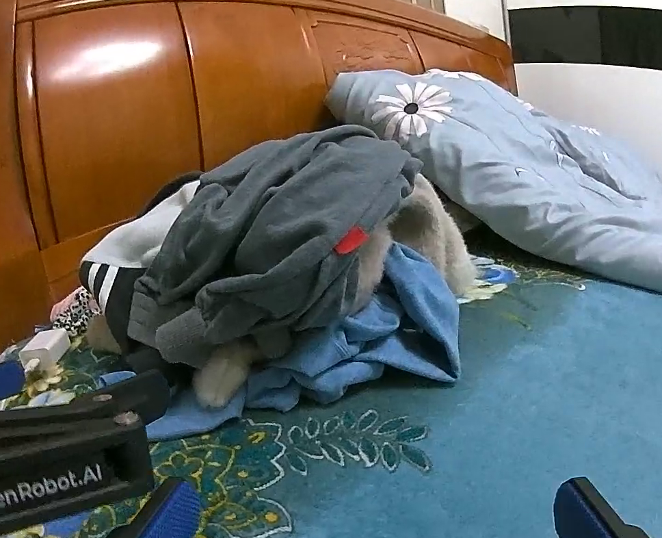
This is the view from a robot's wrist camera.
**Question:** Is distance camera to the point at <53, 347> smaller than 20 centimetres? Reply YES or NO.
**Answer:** NO

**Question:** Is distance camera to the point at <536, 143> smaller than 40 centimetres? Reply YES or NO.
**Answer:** NO

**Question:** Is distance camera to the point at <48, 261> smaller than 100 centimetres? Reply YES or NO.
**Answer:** YES

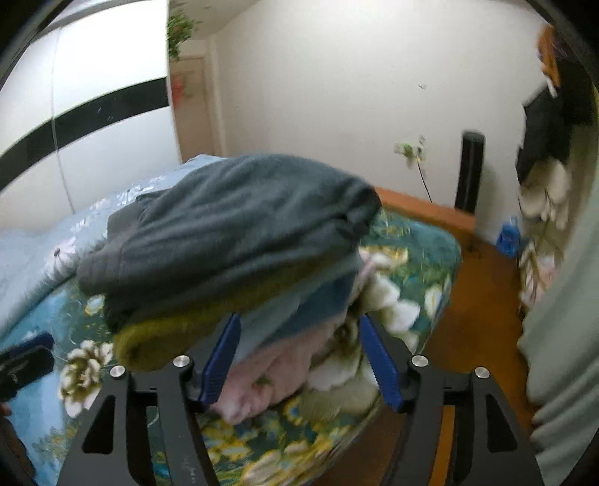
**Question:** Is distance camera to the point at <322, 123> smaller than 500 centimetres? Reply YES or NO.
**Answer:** YES

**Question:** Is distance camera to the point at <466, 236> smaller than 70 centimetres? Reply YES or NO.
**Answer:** YES

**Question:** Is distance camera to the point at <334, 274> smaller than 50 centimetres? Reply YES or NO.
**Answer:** YES

